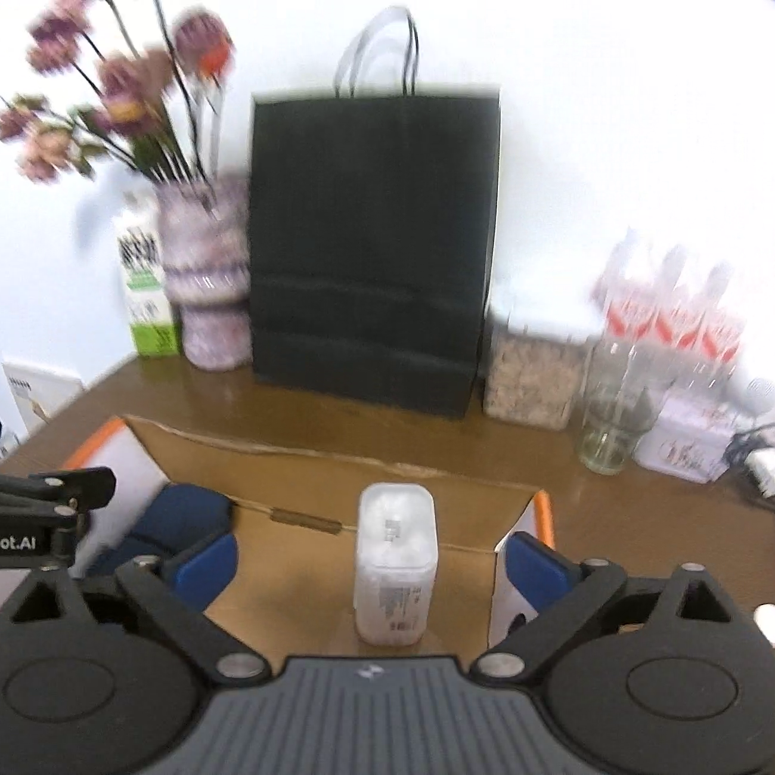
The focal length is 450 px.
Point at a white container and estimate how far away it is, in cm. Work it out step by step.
Position in the image: (396, 542)
Edges: (355, 563), (436, 566)
Apparent span = √((436 - 355)² + (566 - 563)²) = 81 px
Real span ≈ 4.2 cm
Depth = focal length × real span / apparent span = 450 × 4.2 / 81 = 23.3 cm
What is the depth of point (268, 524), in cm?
34.1
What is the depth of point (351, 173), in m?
0.375
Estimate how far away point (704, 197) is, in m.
0.345
